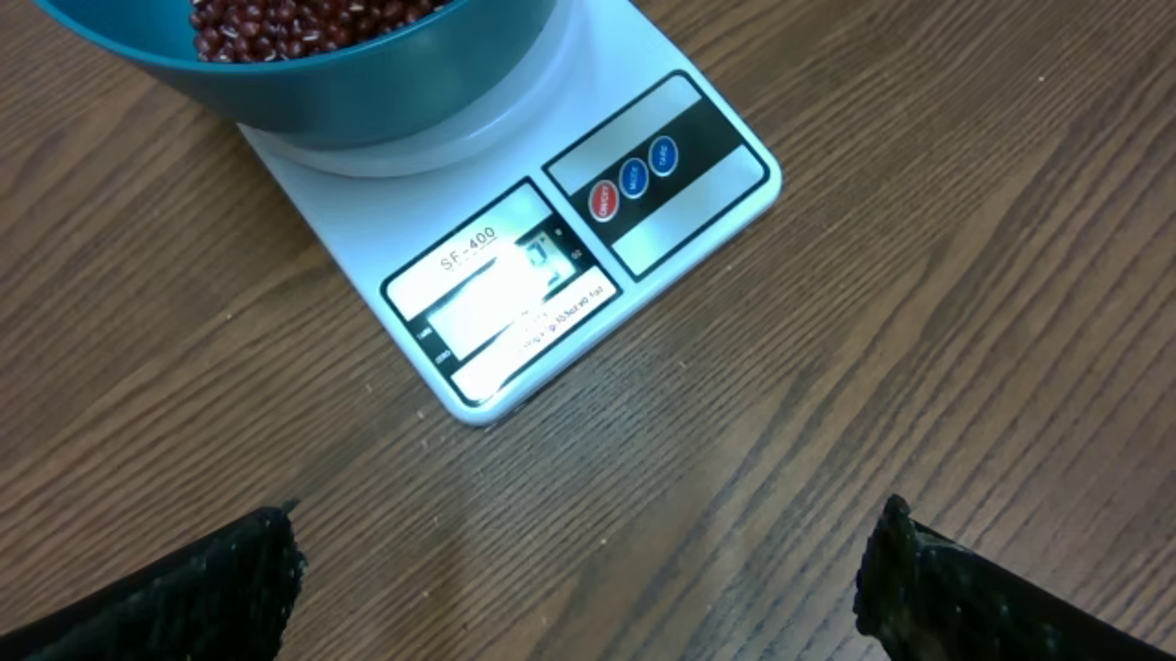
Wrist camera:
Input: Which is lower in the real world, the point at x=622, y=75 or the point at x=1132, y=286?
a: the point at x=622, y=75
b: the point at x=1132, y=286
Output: b
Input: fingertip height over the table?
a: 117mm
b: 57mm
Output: a
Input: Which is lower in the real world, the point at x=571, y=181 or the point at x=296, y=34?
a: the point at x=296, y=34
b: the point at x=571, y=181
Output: b
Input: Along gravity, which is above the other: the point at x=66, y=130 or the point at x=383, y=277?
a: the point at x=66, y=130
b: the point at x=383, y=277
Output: b
